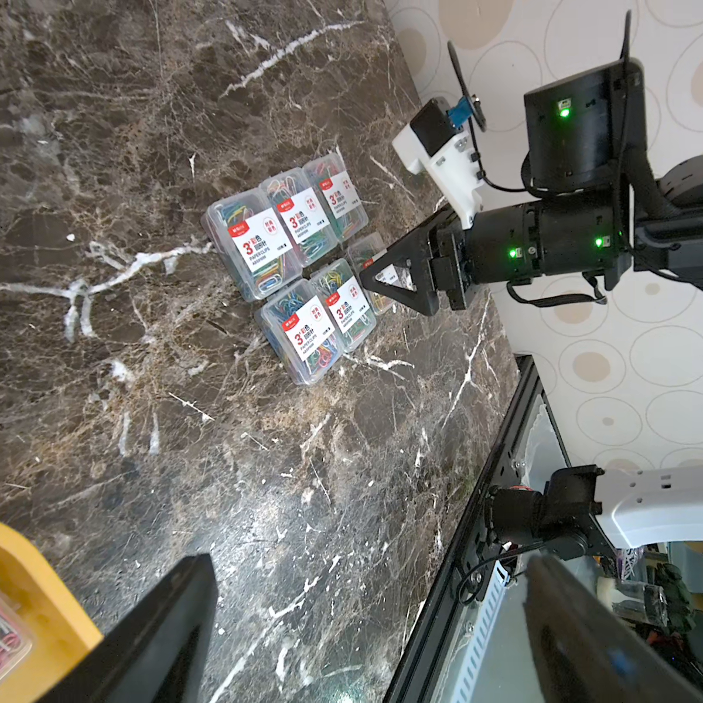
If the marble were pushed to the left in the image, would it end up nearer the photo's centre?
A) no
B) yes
A) no
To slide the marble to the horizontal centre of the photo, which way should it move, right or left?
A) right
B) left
A) right
